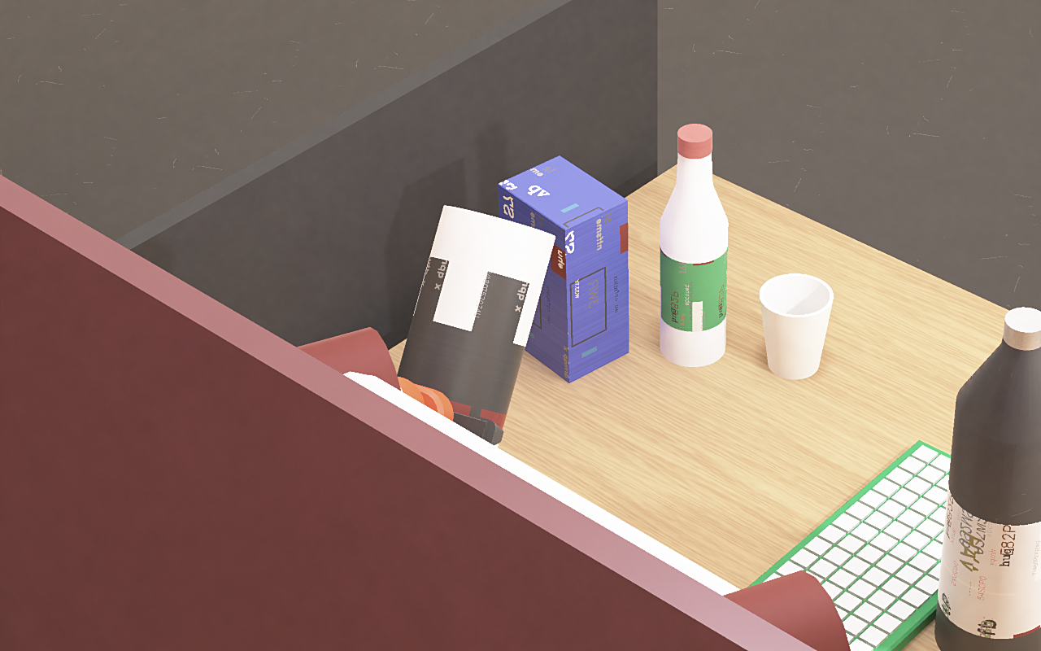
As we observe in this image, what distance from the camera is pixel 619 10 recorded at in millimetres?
2393

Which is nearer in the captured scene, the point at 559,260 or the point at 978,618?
the point at 978,618

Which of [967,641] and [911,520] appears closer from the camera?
[967,641]

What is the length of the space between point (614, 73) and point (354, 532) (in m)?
1.214

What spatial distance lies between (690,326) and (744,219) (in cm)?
24.8

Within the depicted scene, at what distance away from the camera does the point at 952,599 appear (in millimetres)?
1880

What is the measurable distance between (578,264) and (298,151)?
0.863 feet

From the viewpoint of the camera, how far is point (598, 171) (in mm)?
2475

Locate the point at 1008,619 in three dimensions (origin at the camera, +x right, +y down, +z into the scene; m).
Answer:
(0.370, 0.223, 1.864)

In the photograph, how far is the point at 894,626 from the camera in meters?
1.924

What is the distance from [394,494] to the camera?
123.6cm

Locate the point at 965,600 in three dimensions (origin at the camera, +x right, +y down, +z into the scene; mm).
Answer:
(339, 209, 1869)

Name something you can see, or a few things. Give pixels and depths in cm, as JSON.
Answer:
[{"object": "bottle", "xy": [995, 501], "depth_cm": 179.8}, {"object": "box", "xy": [577, 268], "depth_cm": 214.3}]

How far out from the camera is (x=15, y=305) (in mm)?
1436

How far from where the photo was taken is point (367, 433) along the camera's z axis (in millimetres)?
1227

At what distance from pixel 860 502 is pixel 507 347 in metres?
0.390

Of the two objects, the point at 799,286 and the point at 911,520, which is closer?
the point at 911,520

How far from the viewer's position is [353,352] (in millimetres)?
1609
